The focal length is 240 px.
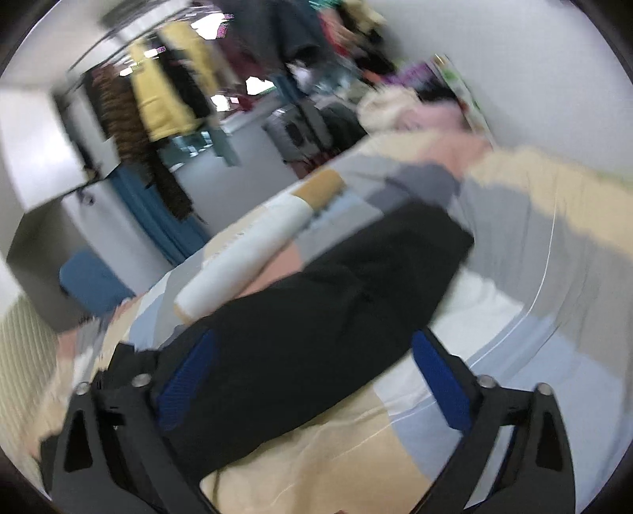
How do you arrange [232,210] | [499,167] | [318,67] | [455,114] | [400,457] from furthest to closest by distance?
[232,210] → [318,67] → [455,114] → [499,167] → [400,457]

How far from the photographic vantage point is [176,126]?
2.920 ft

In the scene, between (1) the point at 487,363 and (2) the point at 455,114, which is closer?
(1) the point at 487,363

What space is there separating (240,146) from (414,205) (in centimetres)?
202.8

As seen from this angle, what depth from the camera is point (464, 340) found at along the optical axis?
7.68 inches

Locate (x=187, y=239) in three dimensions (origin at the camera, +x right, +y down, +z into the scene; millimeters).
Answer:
(-1129, -183, 1976)

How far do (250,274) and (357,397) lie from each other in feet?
0.972

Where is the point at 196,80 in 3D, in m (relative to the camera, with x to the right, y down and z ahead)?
(-0.523, -0.800, 0.771)

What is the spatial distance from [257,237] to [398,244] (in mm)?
276

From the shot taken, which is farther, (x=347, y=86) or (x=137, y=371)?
(x=347, y=86)

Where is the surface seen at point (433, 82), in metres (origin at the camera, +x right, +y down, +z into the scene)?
(0.781, -1.146, 1.117)

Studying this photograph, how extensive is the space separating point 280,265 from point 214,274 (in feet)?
0.401

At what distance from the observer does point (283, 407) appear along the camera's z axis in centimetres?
20.0

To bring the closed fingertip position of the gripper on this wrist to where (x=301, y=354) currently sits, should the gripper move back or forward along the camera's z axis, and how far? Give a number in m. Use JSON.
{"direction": "forward", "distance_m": 0.089}

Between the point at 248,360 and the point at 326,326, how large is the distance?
88 millimetres

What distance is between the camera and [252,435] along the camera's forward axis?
190 millimetres

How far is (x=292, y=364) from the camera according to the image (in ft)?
0.709

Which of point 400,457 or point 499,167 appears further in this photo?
point 499,167

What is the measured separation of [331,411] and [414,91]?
1675mm

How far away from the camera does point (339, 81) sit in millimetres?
1416

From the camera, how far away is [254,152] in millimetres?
2006

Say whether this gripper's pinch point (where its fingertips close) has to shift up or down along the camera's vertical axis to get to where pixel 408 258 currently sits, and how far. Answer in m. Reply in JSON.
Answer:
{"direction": "up", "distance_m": 0.038}

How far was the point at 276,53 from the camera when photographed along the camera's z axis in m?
0.933

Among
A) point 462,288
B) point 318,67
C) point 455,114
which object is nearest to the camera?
point 462,288

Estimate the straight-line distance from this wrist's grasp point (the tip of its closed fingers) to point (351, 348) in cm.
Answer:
10.4

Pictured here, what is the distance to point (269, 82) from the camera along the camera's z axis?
5.467 feet

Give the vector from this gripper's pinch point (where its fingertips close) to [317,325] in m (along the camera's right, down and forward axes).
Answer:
(0.003, 0.027, 0.099)
